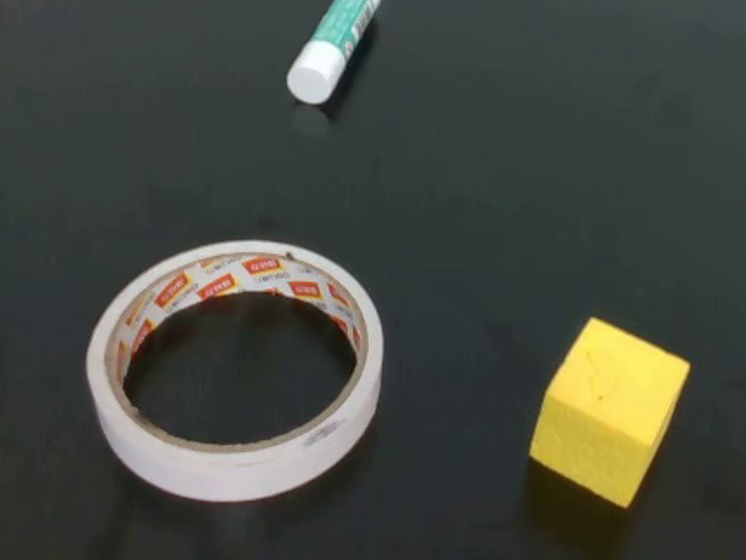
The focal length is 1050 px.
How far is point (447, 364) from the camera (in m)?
0.373
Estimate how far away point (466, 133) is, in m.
0.471
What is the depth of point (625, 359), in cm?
33.4
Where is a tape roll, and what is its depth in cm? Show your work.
Pixel: (275, 465)
Edge pixels: (96, 406), (383, 334)
Span in the image = √((383 − 96)² + (406 − 334)²) = 296 px
True span ≈ 9.2 cm
Distance = focal length × true span ÷ span in the image = 1050 × 9.2 ÷ 296 = 32.6 cm
